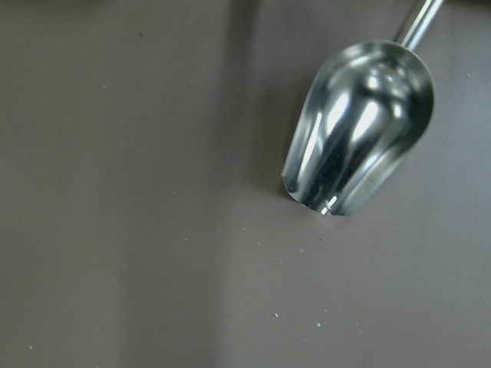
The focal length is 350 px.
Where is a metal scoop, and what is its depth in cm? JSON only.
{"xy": [360, 134], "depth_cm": 29.8}
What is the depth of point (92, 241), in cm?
32.6
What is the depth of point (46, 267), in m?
0.33
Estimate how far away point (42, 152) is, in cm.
32.7
